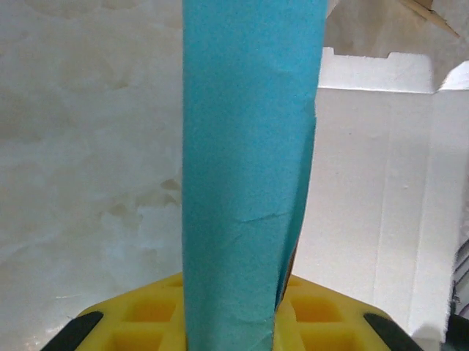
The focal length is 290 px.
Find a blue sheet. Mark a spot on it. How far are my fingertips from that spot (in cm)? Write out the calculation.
Where the fingertips would meet: pixel (232, 282), depth ≈ 9.4 cm
Blue sheet: pixel (253, 51), depth ≈ 5.1 cm
Forward = object depth - fingertip depth = 5.1 - 9.4 = -4.3 cm
Right of the fingertips ≈ 0.3 cm
Down from the fingertips ≈ -5.7 cm
Distance = √(forward² + right² + down²) = √((-4.3)² + 0.3² + (-5.7)²) = 7.1 cm
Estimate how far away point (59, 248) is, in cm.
16.2
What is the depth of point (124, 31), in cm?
17.0
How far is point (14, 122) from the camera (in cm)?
14.5
